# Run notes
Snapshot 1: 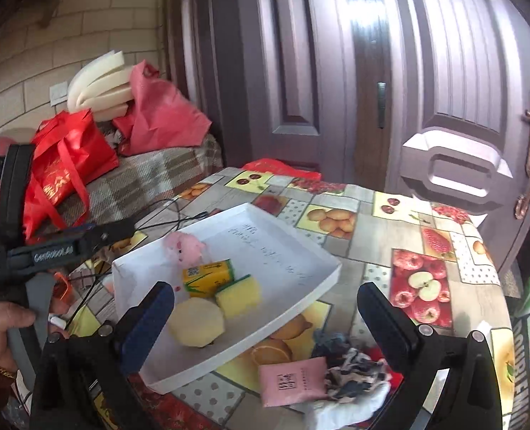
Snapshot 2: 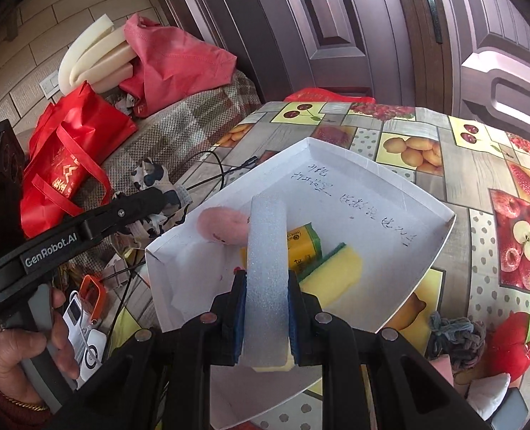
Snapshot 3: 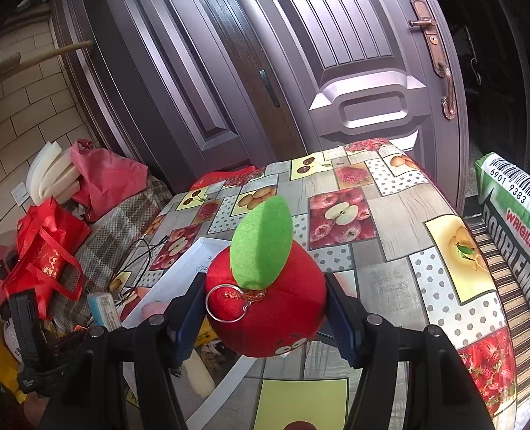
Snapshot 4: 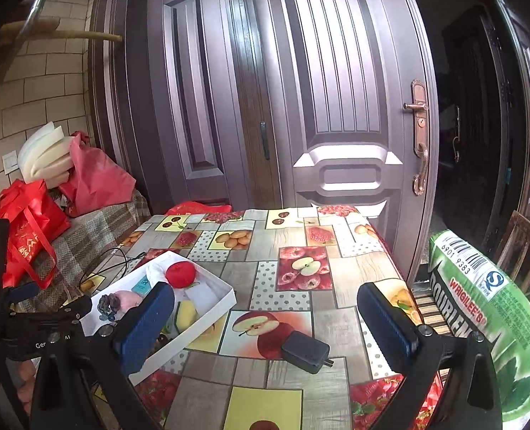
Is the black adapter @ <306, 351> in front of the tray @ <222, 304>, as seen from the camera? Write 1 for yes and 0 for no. 1
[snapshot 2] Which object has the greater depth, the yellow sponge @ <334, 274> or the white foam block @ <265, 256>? The yellow sponge
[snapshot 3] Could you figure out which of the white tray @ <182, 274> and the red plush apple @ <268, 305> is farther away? The white tray
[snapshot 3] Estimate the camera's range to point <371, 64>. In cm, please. 61.3 cm
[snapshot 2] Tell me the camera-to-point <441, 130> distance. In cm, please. 30.6 cm
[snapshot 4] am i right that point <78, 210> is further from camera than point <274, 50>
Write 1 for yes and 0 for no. 0
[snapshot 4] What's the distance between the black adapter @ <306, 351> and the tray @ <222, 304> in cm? 17.9 cm
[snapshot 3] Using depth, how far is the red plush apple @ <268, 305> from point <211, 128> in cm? 97.9 cm
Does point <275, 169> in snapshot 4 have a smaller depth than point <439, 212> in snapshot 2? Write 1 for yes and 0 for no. 0
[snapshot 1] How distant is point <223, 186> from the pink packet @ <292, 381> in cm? 54.6 cm
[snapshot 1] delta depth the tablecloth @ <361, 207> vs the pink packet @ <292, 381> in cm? 32.3 cm
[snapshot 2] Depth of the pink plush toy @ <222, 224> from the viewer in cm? 23.8 cm
